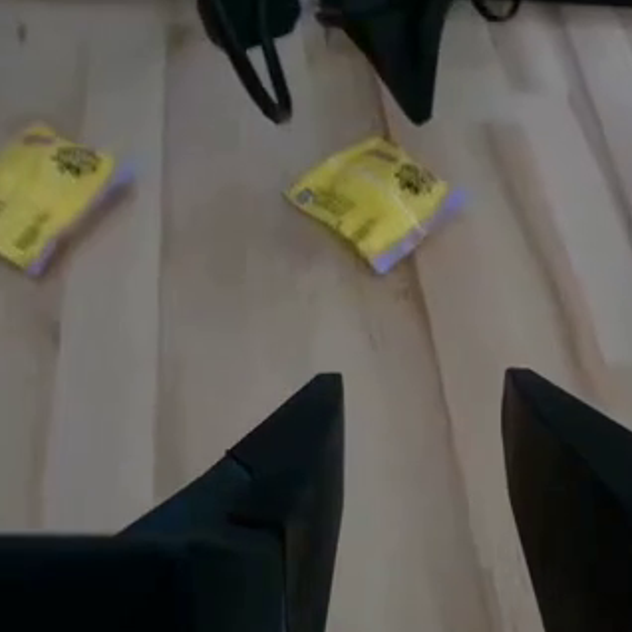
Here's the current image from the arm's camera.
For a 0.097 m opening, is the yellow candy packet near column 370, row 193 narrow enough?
Yes.

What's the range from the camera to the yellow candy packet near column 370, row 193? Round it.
0.36 m.

